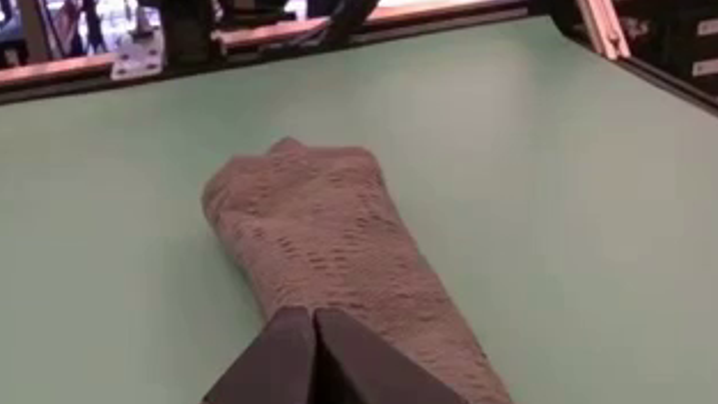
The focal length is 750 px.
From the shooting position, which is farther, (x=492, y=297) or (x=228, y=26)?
(x=228, y=26)

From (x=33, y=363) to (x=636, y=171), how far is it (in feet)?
1.27

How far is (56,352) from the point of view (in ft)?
1.21

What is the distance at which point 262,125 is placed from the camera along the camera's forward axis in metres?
0.63

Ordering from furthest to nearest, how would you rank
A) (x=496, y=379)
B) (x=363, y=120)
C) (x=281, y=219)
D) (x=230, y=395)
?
(x=363, y=120) → (x=281, y=219) → (x=496, y=379) → (x=230, y=395)

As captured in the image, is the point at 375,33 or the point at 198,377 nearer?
the point at 198,377

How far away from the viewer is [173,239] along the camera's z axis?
466 mm

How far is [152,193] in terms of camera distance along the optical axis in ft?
1.72

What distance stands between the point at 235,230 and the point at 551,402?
18.0cm

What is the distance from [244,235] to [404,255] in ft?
0.28

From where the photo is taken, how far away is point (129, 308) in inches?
15.74

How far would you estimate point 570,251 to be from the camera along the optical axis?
1.418 feet

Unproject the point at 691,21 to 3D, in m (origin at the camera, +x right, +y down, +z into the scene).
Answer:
(0.346, -0.190, 0.853)

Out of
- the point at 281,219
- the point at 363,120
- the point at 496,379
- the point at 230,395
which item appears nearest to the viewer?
the point at 230,395

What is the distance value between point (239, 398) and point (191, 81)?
0.70 m

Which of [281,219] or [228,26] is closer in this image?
[281,219]

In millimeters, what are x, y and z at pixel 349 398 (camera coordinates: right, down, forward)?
(-1, 22, 82)

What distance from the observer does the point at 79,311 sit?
1.310ft

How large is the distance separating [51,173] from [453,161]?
313mm

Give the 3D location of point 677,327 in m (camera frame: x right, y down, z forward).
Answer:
(0.145, 0.059, 0.370)

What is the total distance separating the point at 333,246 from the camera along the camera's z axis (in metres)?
0.37

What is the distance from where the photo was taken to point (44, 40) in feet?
7.18

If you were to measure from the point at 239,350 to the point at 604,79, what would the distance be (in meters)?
0.44
